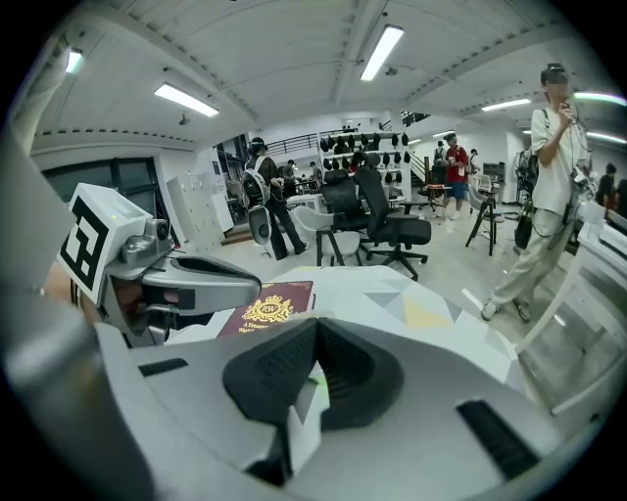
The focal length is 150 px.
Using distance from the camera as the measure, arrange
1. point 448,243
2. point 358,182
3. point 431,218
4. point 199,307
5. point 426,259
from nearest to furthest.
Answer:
point 199,307
point 358,182
point 426,259
point 448,243
point 431,218

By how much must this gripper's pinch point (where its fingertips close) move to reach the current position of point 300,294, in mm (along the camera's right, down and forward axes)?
(-28, 40, 173)

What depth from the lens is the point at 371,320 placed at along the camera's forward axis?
0.240 meters

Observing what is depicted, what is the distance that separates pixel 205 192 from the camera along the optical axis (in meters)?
2.967

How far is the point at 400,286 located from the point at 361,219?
154.6 cm

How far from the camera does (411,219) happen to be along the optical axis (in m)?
0.946

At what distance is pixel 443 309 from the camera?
211 millimetres

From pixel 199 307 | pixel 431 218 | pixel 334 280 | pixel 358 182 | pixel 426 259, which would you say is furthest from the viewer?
pixel 431 218

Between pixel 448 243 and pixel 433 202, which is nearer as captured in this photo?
pixel 448 243

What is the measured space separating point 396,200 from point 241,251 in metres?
3.292

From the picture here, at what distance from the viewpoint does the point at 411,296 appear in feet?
0.863

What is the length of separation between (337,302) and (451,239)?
93.80 inches

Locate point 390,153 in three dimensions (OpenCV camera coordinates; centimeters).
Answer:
(159.2, -207.0, 276.0)

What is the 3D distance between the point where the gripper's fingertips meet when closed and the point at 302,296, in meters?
0.172

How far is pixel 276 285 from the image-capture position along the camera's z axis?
0.318 m

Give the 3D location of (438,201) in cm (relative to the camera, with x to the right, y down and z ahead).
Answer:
(310.5, -117.7, 311.6)

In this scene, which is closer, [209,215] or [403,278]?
[403,278]

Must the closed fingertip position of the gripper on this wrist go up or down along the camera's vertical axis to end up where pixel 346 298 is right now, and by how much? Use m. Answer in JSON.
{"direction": "down", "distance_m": 0.059}

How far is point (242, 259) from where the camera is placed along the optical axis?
2.442 m

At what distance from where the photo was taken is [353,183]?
2.032 meters

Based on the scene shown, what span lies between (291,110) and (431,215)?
4.021m

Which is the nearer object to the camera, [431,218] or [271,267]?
[271,267]

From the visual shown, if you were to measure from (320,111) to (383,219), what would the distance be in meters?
3.398

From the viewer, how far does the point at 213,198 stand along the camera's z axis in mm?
3241

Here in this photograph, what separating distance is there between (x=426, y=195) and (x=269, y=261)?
3.628 m

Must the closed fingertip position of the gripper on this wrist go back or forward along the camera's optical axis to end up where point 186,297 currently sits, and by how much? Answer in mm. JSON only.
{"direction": "back", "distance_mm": 20}

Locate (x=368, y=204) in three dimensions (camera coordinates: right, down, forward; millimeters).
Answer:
(430, -363, 1197)
